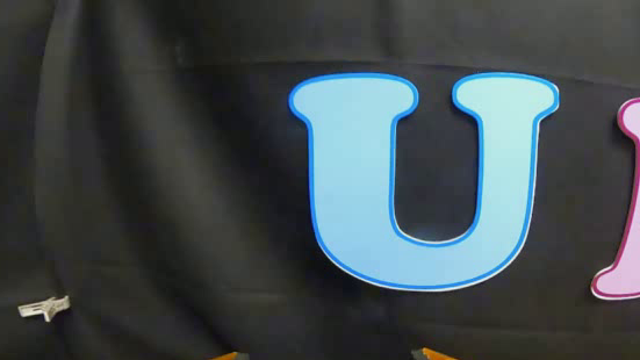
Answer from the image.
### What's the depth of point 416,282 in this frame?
16.8 inches.

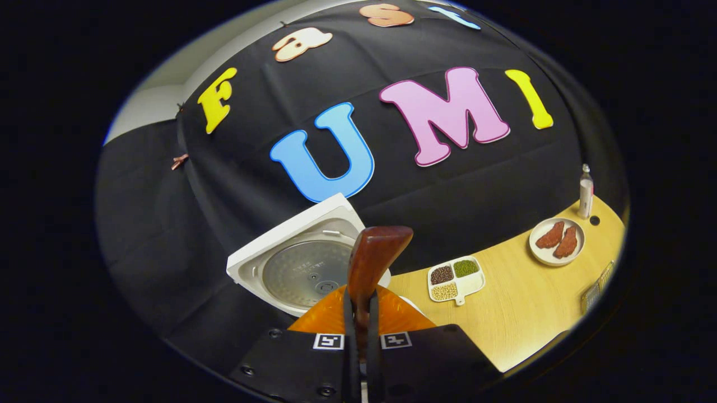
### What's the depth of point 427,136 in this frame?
18.6 inches.

